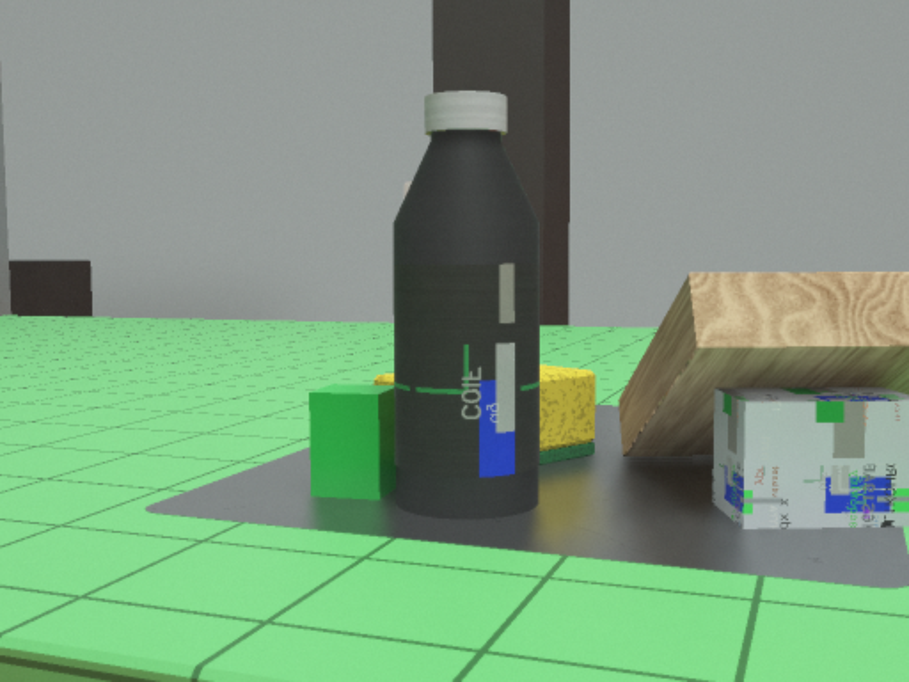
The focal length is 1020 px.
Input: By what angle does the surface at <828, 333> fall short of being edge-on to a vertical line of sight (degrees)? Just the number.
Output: 26
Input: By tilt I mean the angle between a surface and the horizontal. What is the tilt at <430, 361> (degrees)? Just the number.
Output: 90
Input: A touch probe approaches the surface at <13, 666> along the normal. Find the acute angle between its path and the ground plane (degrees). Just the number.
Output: 0
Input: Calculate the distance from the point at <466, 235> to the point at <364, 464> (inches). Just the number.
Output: 4
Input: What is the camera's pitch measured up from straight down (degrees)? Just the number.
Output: 85
